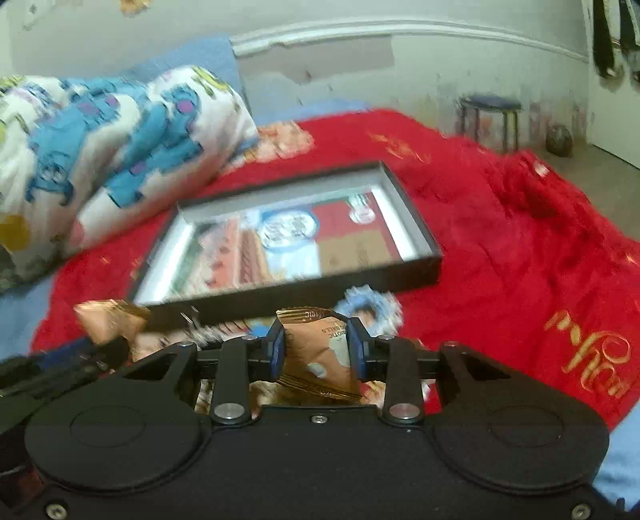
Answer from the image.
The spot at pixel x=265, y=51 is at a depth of 106 cm.
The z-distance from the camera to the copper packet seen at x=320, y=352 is 13 cm.
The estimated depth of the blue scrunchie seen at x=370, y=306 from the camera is 25 cm.
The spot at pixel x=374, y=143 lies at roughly 57 cm from the camera.
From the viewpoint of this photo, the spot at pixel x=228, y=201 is 43 cm away.
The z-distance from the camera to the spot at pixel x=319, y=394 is 13 cm.
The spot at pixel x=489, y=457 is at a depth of 4 cm.
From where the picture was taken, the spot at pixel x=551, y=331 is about 17 cm away.
